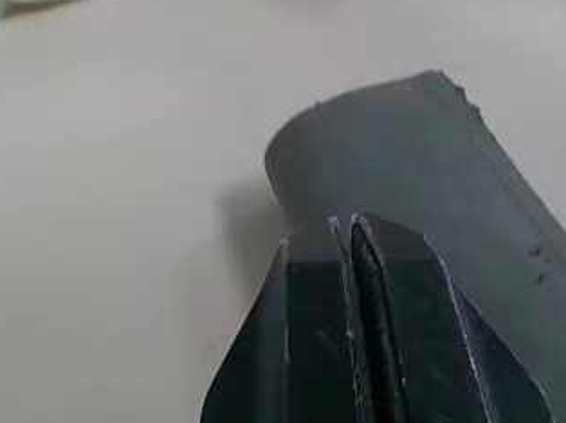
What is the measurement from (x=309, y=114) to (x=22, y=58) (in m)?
0.123

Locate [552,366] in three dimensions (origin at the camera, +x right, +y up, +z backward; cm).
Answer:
(5.1, -2.9, -13.7)

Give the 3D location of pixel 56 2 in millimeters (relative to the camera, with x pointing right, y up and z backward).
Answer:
(-89, 83, -278)

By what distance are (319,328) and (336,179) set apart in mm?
110

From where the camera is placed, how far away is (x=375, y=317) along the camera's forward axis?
72 mm

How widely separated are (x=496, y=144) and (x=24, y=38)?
0.178 meters

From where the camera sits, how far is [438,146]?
177 millimetres

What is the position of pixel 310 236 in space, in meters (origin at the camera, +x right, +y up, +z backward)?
(0.003, -0.003, -0.084)

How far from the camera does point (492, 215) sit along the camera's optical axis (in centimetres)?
16.2

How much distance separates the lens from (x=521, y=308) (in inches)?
5.72

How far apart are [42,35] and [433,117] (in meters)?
0.157

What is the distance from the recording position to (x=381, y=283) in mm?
75

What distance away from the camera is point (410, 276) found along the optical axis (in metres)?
0.076

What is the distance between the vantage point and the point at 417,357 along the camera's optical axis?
6.6cm

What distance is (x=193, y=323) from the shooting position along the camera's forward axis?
180 mm

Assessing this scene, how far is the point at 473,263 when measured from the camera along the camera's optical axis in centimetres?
15.4
